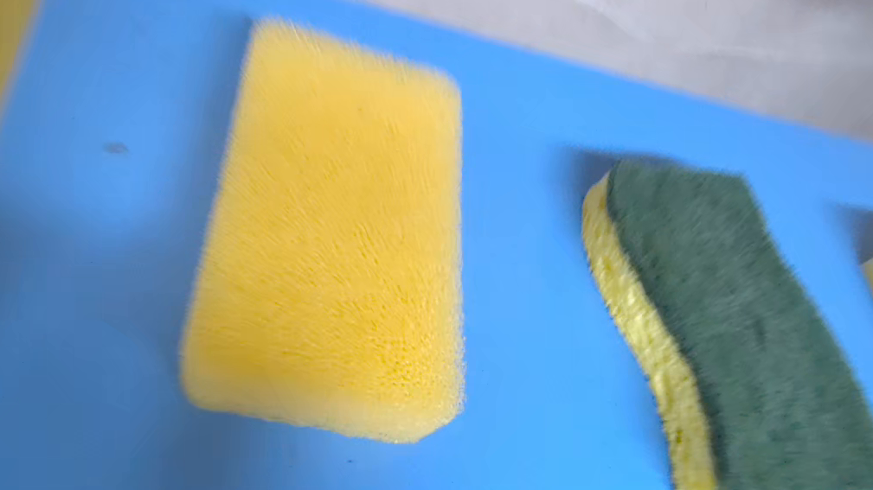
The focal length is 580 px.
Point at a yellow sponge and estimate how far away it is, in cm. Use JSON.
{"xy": [325, 307], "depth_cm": 14.6}
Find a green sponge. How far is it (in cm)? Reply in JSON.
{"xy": [769, 426], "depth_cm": 17.8}
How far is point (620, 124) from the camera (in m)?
0.252
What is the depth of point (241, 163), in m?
0.157
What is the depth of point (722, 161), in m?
0.263
